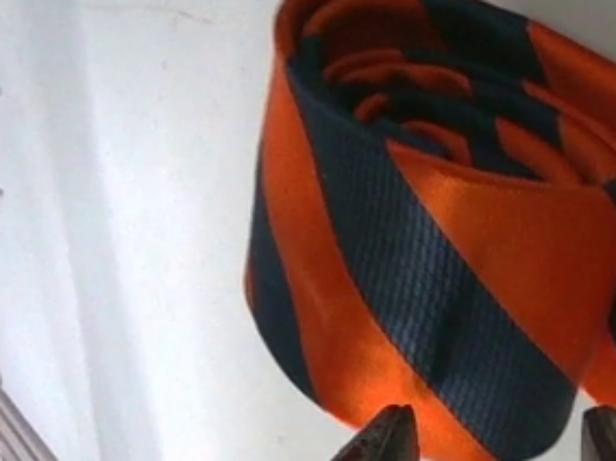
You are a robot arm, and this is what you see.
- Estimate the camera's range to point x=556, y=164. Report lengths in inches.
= 7
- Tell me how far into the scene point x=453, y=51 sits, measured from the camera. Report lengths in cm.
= 18
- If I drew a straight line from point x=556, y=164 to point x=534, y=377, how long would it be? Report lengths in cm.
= 4
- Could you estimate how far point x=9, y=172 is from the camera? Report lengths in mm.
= 563
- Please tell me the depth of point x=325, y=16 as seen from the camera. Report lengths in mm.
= 174
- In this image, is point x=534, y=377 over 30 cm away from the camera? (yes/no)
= no
